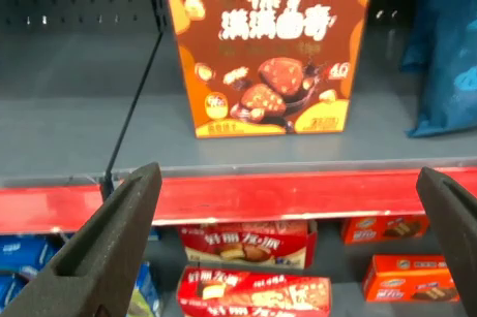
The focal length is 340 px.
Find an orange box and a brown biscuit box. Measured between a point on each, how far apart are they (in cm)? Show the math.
Orange box: pixel (406, 278), depth ≈ 58.2 cm
Brown biscuit box: pixel (270, 50), depth ≈ 24.8 cm
Difference in the image plane ≈ 35.3 cm
Depth difference = 58.2 - 24.8 = 33.4 cm
Straight-line distance = sqrt(difference in the image plane^2 + depth difference^2) = sqrt(35.3^2 + 33.4^2) = 48.6 cm
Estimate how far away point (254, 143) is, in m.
0.309
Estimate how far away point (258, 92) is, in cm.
27.8
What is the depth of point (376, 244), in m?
0.714
